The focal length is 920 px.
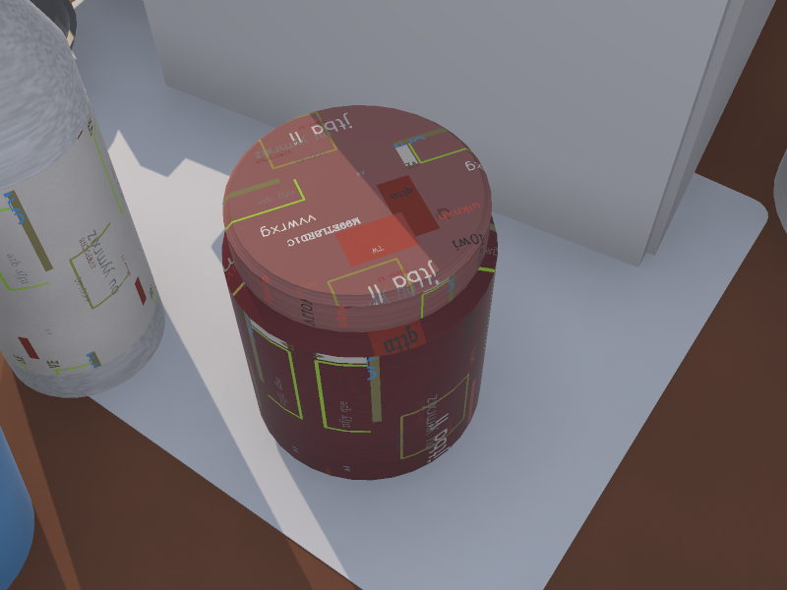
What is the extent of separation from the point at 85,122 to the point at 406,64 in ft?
0.41

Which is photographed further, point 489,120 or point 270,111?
point 270,111

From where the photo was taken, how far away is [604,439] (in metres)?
0.31

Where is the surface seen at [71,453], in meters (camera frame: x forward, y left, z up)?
(0.306, 0.107, -0.053)

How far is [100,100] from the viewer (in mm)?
407

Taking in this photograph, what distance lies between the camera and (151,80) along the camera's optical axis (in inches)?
16.32

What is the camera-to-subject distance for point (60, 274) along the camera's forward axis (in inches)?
10.56

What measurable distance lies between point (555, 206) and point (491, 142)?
0.115 feet

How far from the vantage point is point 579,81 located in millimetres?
298

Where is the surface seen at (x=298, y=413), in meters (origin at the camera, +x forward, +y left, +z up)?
(0.267, 0.027, -0.034)

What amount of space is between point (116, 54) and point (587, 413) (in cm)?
27.1

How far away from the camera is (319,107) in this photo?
0.37 m

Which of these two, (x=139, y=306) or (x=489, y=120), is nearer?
(x=139, y=306)

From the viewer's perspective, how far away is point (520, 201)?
1.160 ft

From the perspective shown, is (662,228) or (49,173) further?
(662,228)

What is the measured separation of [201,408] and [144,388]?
2.2cm

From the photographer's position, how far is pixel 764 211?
365 mm
